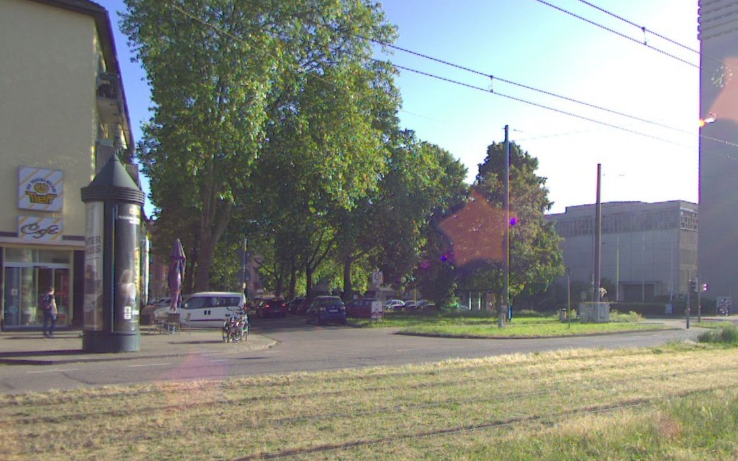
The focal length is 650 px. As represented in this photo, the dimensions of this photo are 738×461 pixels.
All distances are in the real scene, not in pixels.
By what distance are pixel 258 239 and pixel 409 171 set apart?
15.5 meters

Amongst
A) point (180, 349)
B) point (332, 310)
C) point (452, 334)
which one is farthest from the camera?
point (332, 310)

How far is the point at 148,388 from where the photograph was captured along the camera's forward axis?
28.0 feet

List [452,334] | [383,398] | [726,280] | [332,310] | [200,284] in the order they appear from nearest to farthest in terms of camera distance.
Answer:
[383,398] < [452,334] < [200,284] < [332,310] < [726,280]

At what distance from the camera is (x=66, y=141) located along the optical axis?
26.1 meters

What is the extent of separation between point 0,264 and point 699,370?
23912 mm

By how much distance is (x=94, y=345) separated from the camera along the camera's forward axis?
663 inches

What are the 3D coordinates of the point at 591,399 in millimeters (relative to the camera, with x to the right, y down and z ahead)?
(2782, 2036, 7963)

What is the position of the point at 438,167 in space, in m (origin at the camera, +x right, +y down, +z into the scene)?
(5.90, -5.10, 56.04)

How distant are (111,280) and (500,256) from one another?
2799cm

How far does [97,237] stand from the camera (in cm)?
1778

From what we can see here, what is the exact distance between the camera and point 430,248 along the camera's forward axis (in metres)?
55.4

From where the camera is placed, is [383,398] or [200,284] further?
[200,284]

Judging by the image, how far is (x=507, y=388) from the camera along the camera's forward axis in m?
8.95

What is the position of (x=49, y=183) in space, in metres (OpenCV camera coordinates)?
(-12.37, -1.73, 25.41)

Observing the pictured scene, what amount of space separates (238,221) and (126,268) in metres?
39.3

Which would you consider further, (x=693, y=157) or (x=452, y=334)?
(x=693, y=157)

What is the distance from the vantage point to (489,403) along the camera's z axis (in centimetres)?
765

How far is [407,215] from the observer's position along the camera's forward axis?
4905cm

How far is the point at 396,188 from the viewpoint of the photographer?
158ft

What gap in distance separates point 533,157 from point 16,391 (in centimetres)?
5774

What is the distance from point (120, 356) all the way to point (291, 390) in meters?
7.75
